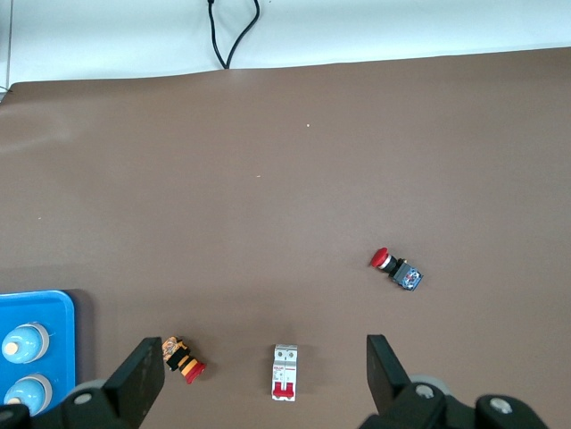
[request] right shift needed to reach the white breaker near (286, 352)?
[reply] Yes.
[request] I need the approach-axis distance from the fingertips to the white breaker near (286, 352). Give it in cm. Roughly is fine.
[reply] 36 centimeters.
